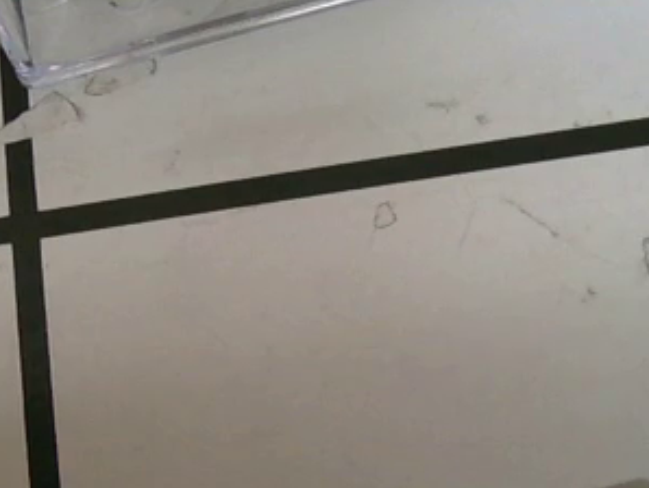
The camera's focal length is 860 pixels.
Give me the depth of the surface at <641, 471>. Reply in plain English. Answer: The estimated depth of the surface at <641, 471> from the camera is 105 mm.
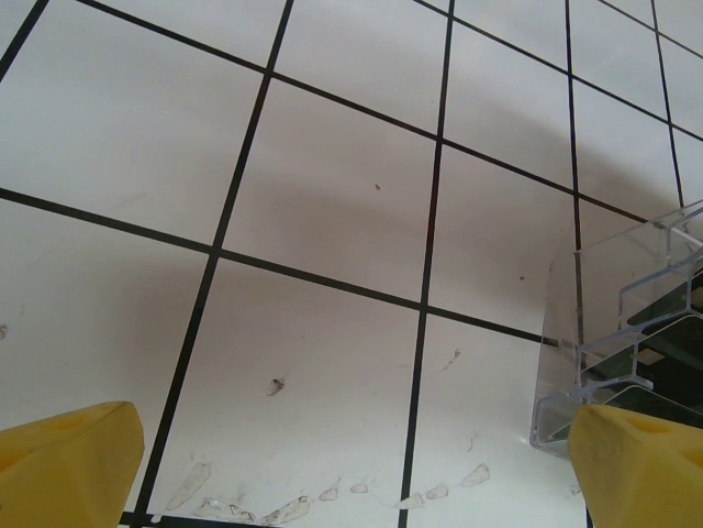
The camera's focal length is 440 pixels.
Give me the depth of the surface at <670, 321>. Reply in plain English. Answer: The estimated depth of the surface at <670, 321> from the camera is 170 mm.
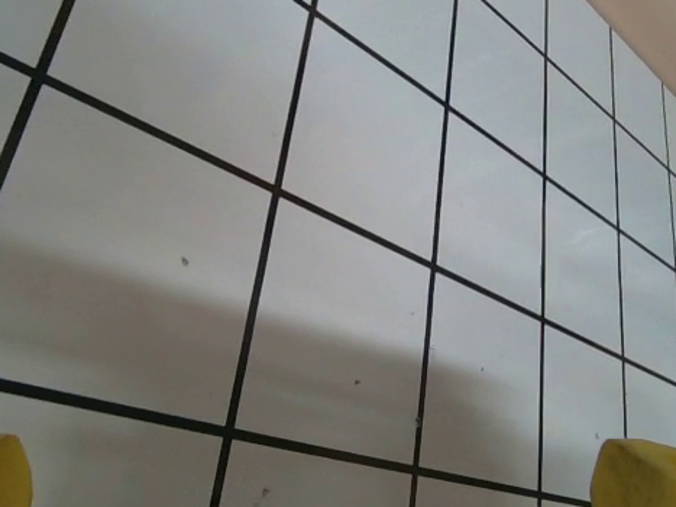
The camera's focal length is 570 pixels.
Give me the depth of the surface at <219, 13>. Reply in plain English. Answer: The estimated depth of the surface at <219, 13> from the camera is 243 mm.
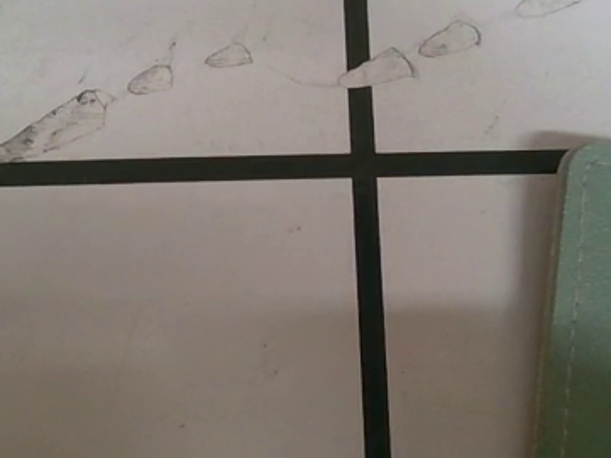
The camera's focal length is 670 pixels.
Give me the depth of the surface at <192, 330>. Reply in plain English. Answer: The estimated depth of the surface at <192, 330> from the camera is 100 mm.
